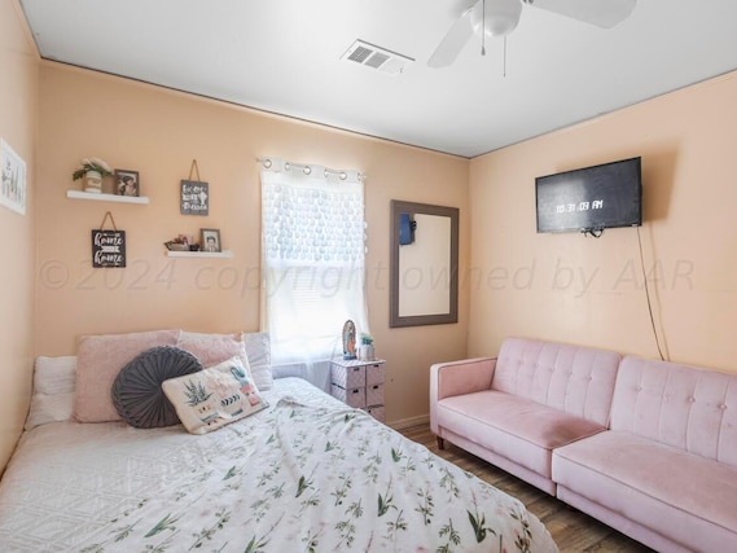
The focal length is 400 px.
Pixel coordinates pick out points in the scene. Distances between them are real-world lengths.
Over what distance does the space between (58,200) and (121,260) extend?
0.47 metres

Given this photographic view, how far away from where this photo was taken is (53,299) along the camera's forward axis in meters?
2.31

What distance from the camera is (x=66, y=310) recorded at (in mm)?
2340

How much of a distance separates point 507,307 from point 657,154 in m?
1.66

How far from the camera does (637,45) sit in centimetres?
209

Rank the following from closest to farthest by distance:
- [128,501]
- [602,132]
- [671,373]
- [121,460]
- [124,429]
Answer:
[128,501], [121,460], [124,429], [671,373], [602,132]

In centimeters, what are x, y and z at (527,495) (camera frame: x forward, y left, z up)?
(259, -103, -142)

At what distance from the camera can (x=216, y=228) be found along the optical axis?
280 centimetres

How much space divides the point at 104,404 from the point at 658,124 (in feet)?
12.4

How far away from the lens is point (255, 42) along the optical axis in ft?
6.80

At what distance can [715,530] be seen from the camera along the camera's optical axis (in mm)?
1668

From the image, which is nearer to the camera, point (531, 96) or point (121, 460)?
point (121, 460)

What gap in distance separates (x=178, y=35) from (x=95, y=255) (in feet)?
4.46

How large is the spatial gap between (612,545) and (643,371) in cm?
105

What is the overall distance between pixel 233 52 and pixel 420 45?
1.02 metres

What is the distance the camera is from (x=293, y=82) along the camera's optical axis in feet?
8.23

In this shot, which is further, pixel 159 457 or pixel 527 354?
pixel 527 354

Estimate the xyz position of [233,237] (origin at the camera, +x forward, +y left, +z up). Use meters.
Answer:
(2.87, 0.98, 0.28)

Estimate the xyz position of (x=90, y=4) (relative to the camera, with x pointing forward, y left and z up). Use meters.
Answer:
(1.79, 1.27, 1.24)

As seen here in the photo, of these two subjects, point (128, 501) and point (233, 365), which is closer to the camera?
point (128, 501)

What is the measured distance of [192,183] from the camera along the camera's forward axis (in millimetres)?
2695

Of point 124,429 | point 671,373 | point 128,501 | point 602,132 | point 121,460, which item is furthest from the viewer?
point 602,132

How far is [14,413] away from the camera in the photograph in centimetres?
185
